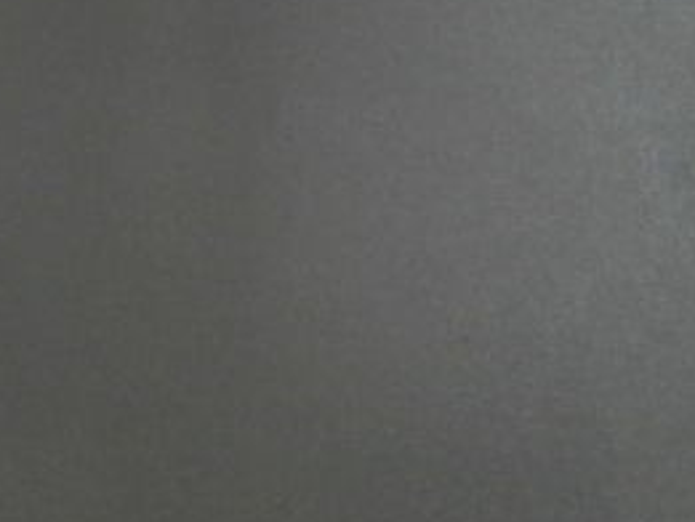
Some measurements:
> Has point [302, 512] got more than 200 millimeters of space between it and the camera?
Yes.
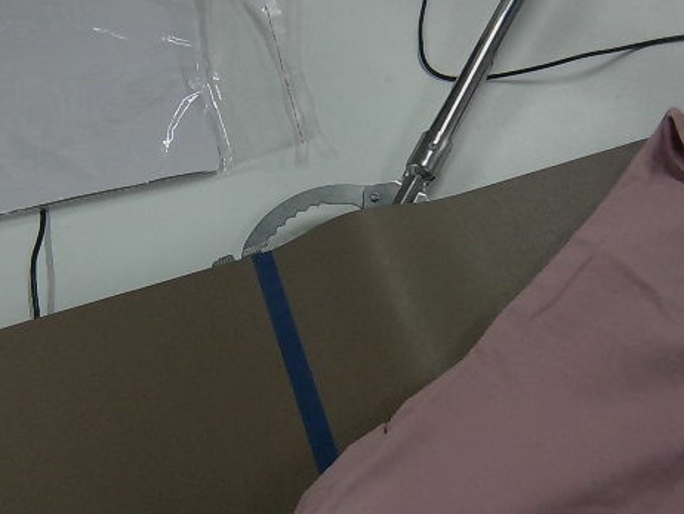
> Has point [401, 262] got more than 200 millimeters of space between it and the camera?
Yes.
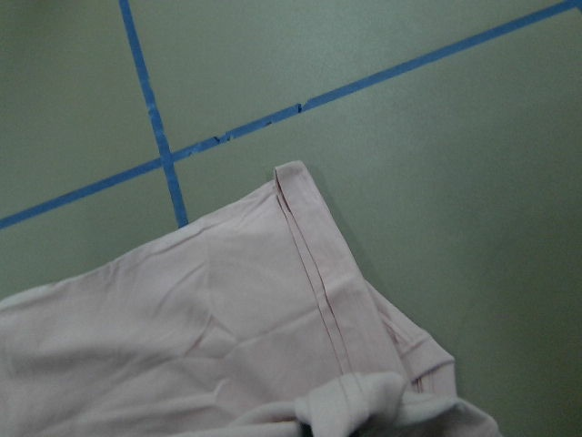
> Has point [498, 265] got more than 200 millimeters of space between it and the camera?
Yes.
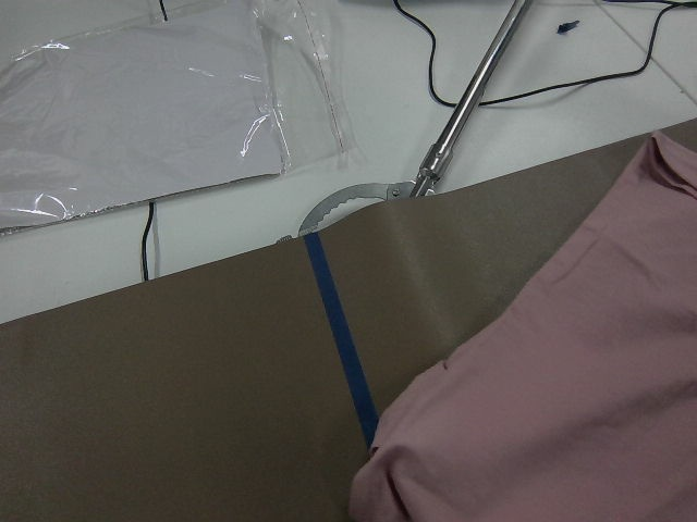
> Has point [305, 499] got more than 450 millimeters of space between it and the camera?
No.
